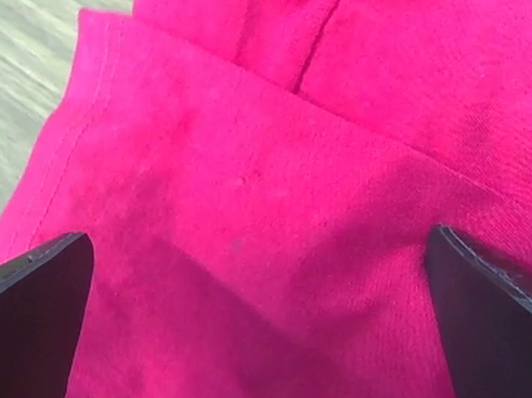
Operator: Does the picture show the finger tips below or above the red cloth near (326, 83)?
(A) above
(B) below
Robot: (B) below
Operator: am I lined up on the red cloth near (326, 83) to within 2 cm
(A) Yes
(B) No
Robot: (B) No
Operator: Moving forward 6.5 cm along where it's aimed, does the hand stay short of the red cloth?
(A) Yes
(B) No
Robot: (B) No
